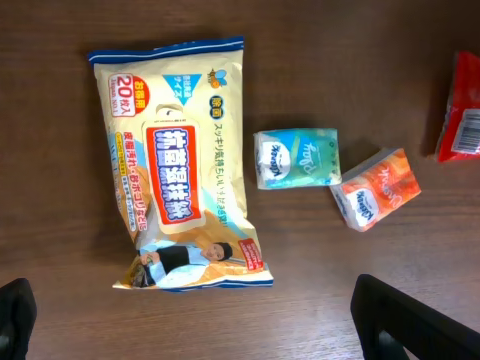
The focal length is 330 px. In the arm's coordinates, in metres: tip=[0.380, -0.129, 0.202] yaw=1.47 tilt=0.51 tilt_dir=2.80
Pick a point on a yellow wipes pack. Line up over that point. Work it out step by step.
Yellow wipes pack: pixel (179, 159)
Spot straight below the gripper: (166, 229)
Error right in the image ≈ 0.011 m
Error up in the image ≈ 0.057 m
Image right, in the arm's axes = (cos(yaw), sin(yaw)) = (cos(1.47), sin(1.47)) = (0.101, 0.995)
Image up, in the arm's axes = (-sin(yaw), cos(yaw)) = (-0.995, 0.101)
Move = error right · image right + error up · image up = 0.011 · (0.101, 0.995) + 0.057 · (-0.995, 0.101) = (-0.056, 0.017) m
Goal = tip + move = (0.380, -0.129) + (-0.056, 0.017) = (0.324, -0.112) m
Length of the move = √((-0.056)² + 0.017²) = 0.059 m
Lined up before moving (within 0.02 m)? 0.059 ≥ 0.02, so no
